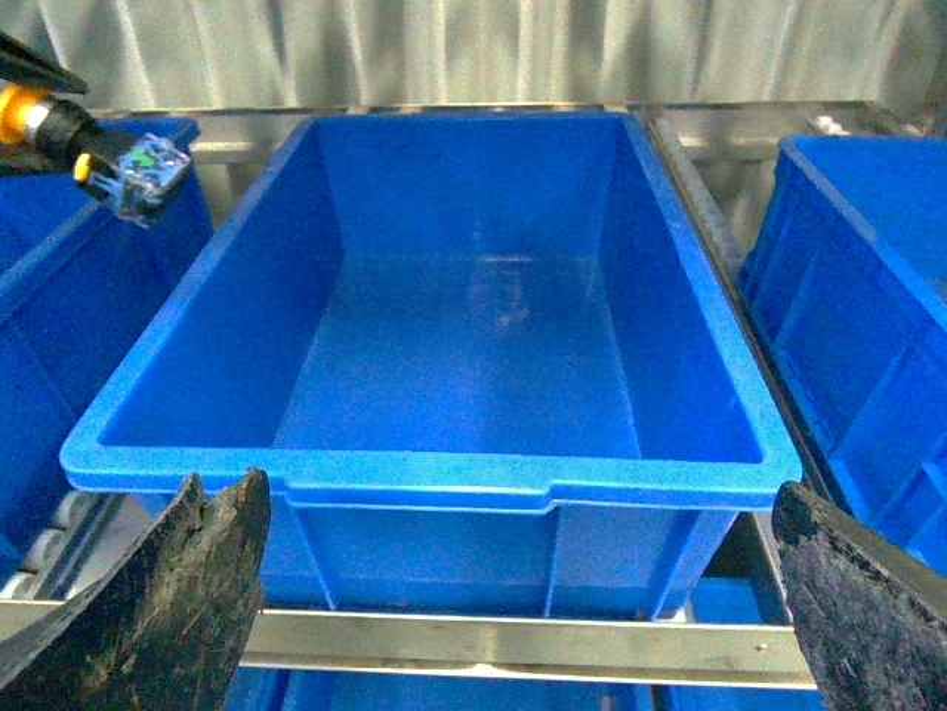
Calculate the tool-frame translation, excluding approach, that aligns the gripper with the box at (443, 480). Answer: left by 0.022 m; down by 0.105 m
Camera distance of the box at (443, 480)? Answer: 0.259 m
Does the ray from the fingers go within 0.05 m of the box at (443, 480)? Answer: nope
